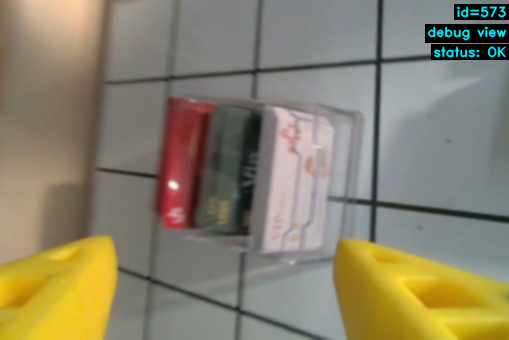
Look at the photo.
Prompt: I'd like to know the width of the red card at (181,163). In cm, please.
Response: 3.0 cm

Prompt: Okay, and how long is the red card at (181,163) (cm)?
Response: 9.1 cm

